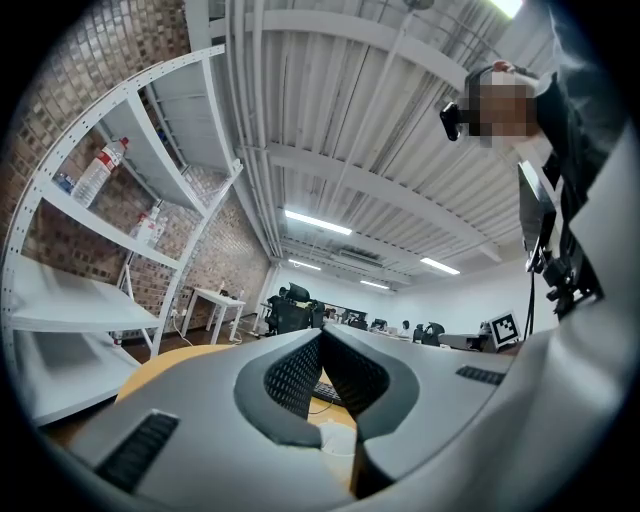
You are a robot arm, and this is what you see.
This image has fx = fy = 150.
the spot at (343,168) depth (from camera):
1601mm
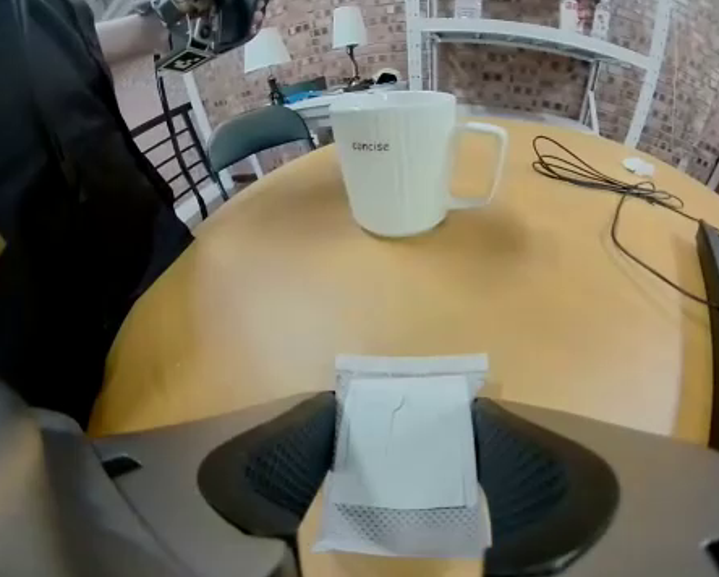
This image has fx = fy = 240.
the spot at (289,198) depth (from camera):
269mm
